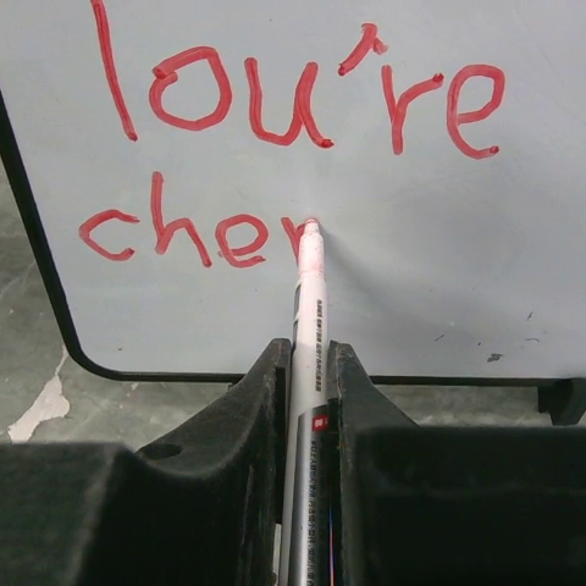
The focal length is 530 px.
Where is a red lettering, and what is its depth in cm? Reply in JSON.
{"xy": [488, 72], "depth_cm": 15.2}
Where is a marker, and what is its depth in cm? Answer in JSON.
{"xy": [305, 503], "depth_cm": 10.5}
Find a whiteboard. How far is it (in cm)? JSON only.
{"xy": [571, 198], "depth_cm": 18.3}
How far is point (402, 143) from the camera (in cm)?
16.5
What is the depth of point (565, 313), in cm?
22.0
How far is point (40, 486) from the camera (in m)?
0.034
